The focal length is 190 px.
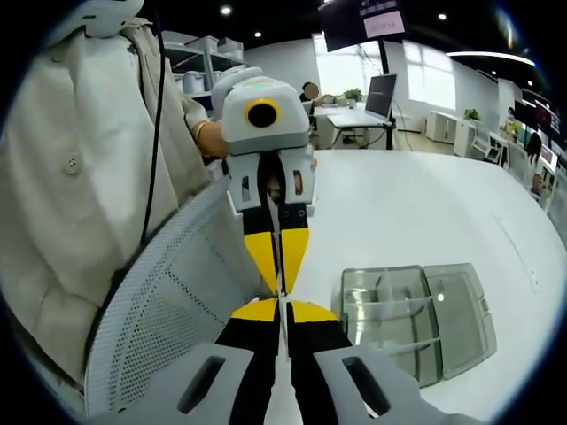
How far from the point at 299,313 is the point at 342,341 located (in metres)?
0.031

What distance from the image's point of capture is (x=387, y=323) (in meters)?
0.188

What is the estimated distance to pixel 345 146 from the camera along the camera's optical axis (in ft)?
8.875

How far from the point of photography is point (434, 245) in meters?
0.266

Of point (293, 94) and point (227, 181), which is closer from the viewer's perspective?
point (293, 94)

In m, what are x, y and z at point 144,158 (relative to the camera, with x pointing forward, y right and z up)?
(0.155, -0.151, 0.064)

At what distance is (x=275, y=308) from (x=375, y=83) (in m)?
1.118

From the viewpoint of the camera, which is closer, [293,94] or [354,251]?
[293,94]

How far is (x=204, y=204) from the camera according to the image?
0.232m

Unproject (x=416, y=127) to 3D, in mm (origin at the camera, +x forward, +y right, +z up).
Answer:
(3456, 3339, 2236)

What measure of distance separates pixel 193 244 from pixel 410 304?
27.2 centimetres

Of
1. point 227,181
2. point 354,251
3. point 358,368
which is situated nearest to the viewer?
point 358,368

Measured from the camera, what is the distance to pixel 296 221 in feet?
0.457

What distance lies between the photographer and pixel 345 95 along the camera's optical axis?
2.599 m

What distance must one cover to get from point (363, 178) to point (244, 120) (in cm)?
45.3

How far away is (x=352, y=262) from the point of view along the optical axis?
11.20 inches

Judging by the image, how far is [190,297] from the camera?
0.177 metres
